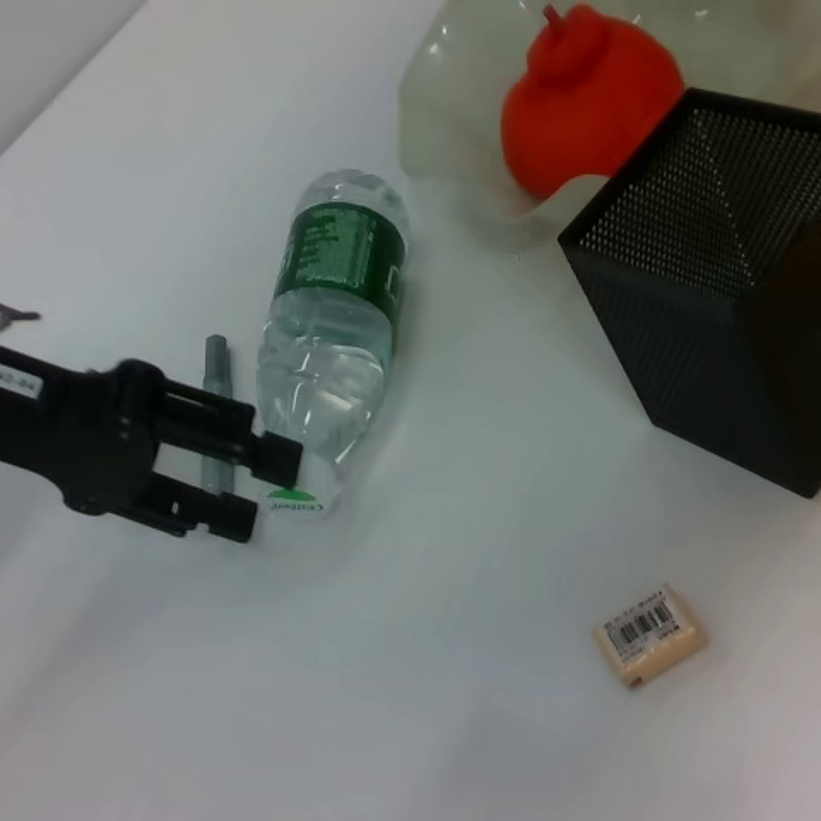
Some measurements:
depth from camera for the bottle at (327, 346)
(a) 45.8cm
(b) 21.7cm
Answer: a
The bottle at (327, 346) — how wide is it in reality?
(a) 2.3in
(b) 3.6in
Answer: a
